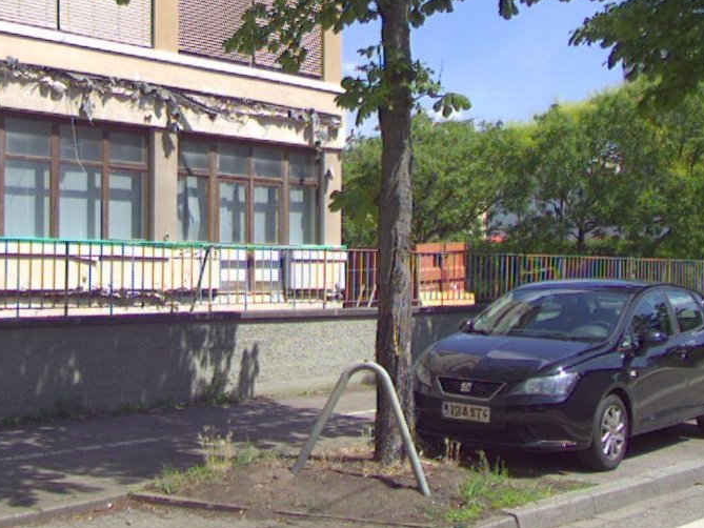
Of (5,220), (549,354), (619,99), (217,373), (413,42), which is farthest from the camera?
(619,99)

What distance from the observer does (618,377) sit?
8472mm

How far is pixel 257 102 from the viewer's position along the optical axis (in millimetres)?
25147

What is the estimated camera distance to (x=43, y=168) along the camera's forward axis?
20967 millimetres

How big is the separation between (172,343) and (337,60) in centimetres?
1771

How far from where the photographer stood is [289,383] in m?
12.6

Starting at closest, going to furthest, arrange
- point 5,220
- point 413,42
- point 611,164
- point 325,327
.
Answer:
point 413,42, point 325,327, point 5,220, point 611,164

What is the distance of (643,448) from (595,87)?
3489 centimetres

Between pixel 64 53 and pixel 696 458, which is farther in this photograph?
pixel 64 53

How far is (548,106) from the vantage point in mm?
44170

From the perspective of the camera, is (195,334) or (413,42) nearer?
(413,42)

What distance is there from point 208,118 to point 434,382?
53.5 feet

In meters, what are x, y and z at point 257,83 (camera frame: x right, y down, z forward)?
(-2.33, -4.18, 25.18)

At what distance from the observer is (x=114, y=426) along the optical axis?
9.36 meters

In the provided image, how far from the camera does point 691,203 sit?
1362 inches

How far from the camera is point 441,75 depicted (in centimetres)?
737

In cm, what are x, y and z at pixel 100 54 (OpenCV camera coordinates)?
(-526, -426, 2143)

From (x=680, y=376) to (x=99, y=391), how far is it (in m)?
5.26

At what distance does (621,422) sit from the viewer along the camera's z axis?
8.77 metres

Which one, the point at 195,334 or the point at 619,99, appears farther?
the point at 619,99

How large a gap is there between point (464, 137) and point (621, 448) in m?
35.6

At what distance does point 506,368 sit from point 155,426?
3.23 m

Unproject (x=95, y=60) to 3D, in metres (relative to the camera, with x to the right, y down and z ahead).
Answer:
(-5.36, -4.12, 21.29)
